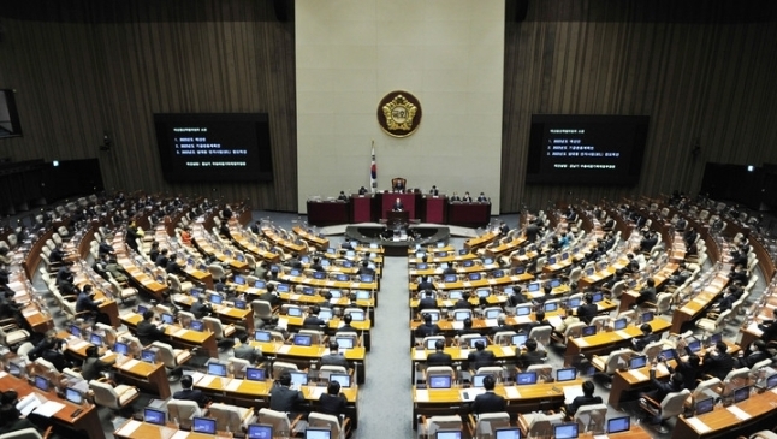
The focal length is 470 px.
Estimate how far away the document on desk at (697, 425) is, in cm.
691.4
